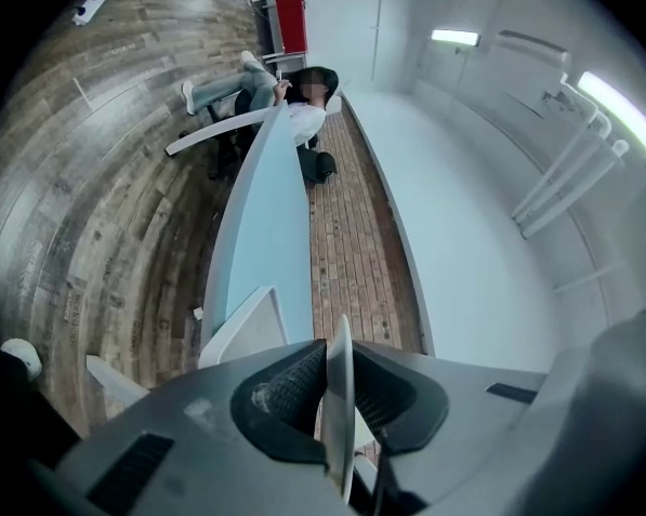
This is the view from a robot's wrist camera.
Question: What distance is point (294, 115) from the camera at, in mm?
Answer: about 824 mm

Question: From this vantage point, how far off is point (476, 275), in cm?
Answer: about 85.7 cm

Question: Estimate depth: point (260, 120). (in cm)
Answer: about 64.7 cm

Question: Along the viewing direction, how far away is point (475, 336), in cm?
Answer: about 70.7 cm

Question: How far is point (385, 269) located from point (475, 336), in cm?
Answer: about 74.1 cm

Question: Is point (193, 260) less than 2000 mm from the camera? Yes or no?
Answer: yes

